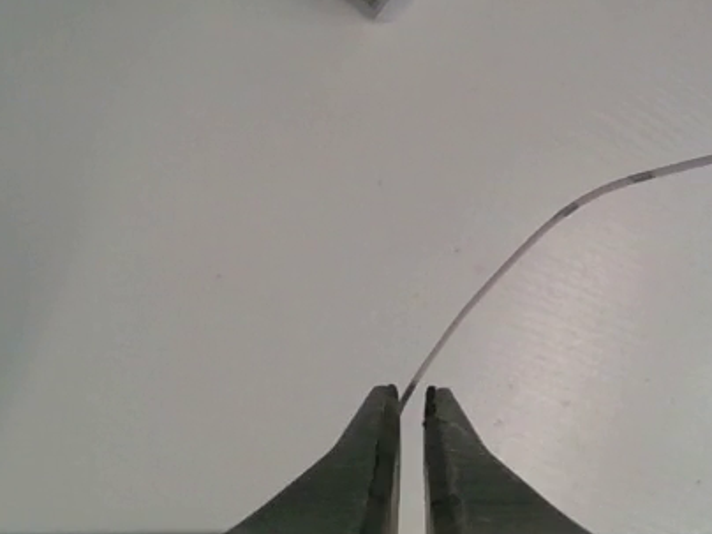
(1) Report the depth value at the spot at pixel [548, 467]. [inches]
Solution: 10.9 inches
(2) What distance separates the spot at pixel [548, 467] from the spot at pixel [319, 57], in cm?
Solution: 17.1 centimeters
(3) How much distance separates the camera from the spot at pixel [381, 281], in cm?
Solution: 26.7 centimeters
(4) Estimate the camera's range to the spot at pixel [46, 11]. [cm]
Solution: 24.6 centimeters
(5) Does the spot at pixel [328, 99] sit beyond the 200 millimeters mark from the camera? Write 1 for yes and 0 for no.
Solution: 1
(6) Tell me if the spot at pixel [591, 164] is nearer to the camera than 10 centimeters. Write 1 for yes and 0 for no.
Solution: 0
